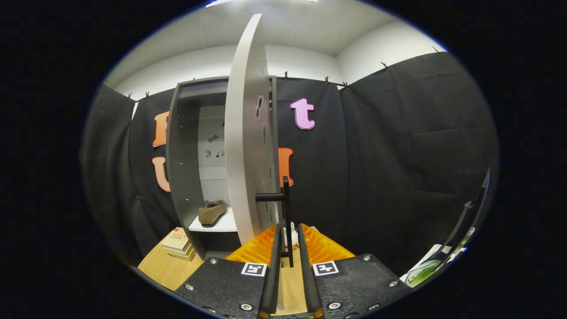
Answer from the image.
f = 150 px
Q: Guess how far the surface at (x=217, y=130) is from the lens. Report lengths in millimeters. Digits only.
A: 683
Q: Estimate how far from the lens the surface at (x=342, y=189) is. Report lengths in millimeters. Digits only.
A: 1099
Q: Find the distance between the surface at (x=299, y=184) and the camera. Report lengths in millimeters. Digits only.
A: 1080
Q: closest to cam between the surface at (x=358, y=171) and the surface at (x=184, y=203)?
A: surface at (x=184, y=203)
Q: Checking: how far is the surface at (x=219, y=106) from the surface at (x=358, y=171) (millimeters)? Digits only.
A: 1065
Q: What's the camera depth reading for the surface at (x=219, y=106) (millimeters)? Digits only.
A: 676
